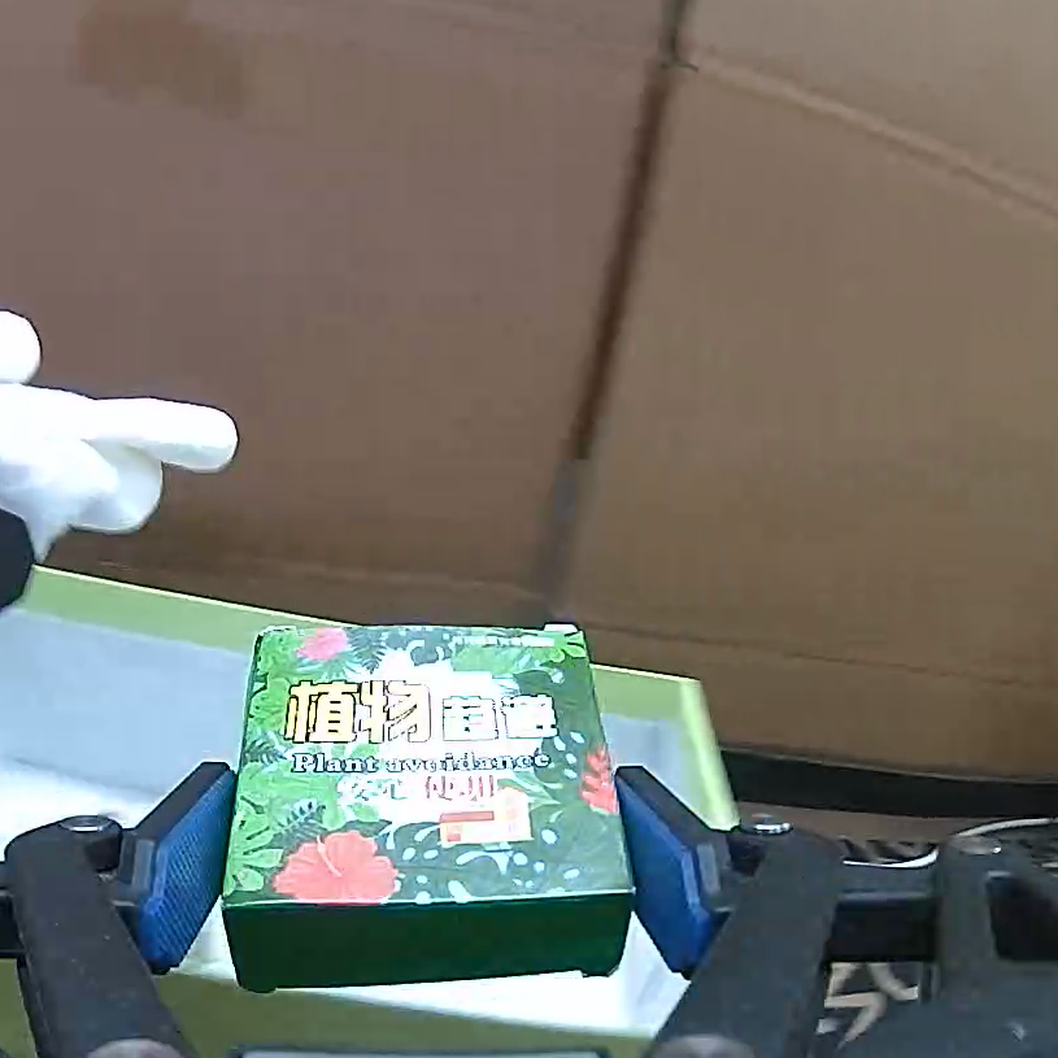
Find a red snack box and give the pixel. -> No red snack box in this image.
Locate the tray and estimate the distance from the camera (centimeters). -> (671, 723), 32.5 cm
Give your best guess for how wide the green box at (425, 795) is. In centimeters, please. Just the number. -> 5.2
